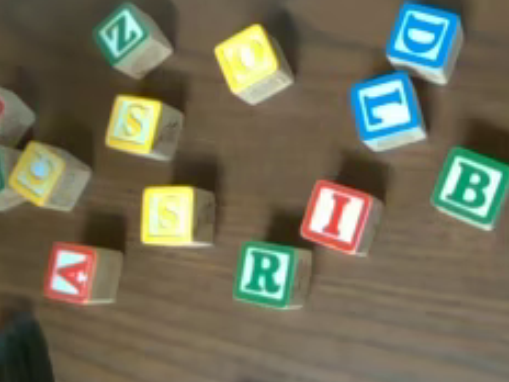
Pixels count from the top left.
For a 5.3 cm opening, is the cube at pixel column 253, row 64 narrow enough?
yep
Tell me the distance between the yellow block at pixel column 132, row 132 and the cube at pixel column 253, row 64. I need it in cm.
7.9 cm
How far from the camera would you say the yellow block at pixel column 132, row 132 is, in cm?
40.1 cm
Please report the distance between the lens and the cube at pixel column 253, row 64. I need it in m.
0.386 m
